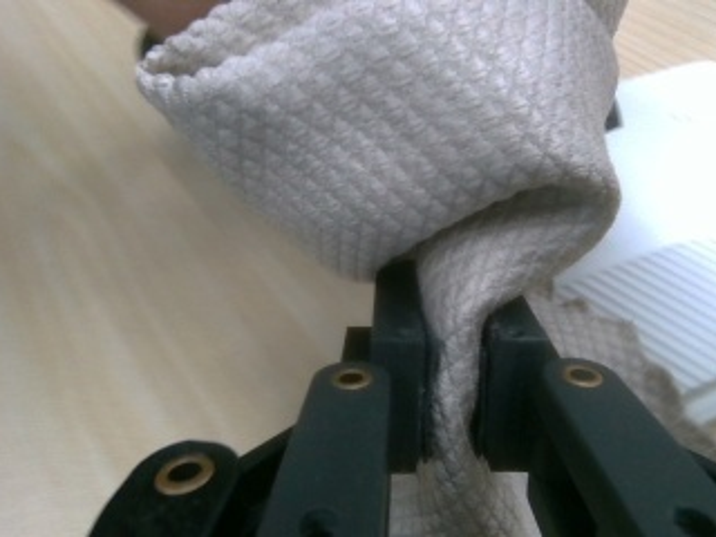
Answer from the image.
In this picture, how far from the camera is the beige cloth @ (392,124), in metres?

0.075 metres

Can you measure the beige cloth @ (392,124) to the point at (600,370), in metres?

0.048 metres

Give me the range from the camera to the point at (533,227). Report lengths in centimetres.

7.7 centimetres

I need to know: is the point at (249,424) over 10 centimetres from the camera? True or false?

True

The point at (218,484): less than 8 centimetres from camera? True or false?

True

